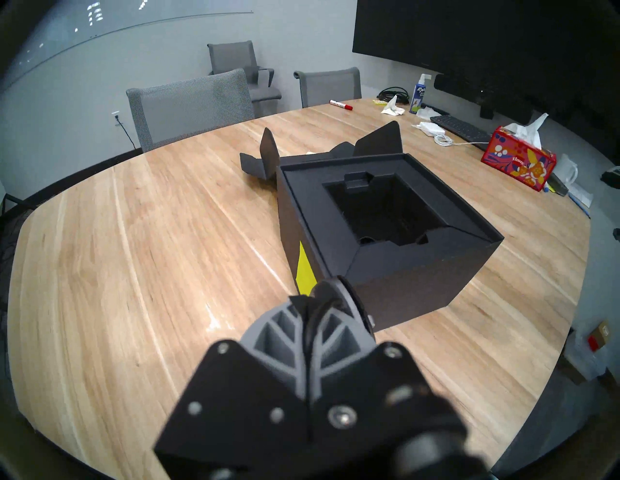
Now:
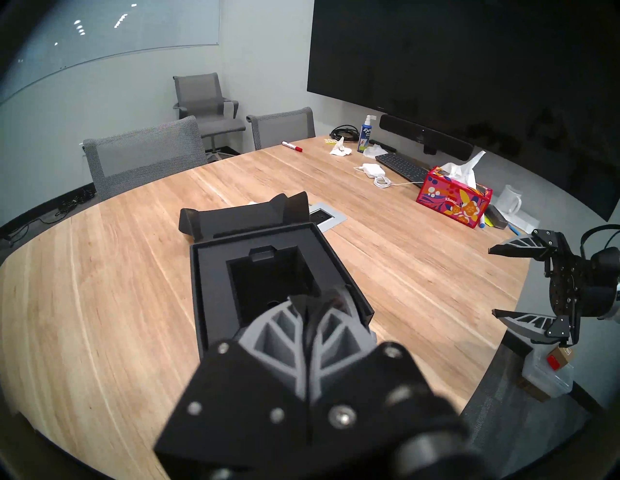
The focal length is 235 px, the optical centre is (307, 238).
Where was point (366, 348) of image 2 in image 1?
on the gripper
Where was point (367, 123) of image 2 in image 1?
[421, 82]
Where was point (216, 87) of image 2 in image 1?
[251, 56]
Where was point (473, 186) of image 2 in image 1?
[539, 147]
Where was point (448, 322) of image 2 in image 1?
[534, 276]
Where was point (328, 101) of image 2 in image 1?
[375, 62]
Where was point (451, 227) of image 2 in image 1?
[519, 188]
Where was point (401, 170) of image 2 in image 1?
[460, 131]
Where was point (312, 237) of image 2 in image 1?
[409, 167]
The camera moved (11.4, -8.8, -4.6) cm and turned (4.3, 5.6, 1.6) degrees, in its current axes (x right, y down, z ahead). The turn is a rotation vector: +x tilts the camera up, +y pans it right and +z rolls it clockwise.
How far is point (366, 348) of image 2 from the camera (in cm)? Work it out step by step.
Match in image 1: it moves with the camera, so can't triangulate
Estimated depth ≈ 7.5 cm
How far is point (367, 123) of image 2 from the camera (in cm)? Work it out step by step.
Match in image 1: (421, 82)
Lens distortion: too large to triangulate
Estimated depth ≈ 113.8 cm
